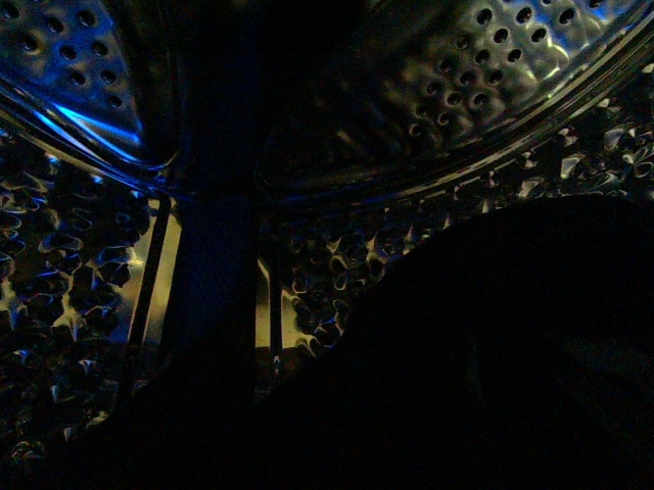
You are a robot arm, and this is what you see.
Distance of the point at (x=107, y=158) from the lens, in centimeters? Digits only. 29.3
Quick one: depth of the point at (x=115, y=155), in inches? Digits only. 11.6
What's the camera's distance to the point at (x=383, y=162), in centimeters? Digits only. 34.2
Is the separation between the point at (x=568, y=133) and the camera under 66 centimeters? Yes.
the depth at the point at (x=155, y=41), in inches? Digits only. 9.0
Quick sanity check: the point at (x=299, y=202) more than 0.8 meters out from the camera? No.
